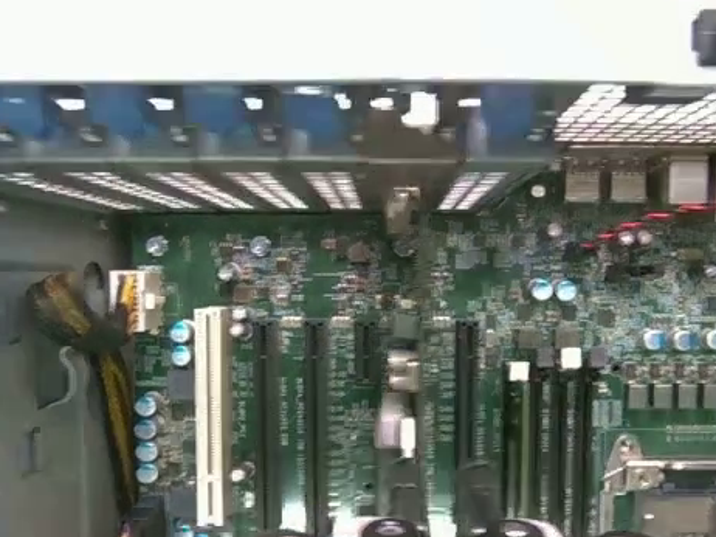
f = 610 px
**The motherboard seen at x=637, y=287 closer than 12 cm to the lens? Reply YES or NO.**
NO

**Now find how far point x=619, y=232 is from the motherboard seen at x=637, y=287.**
approximately 26 mm

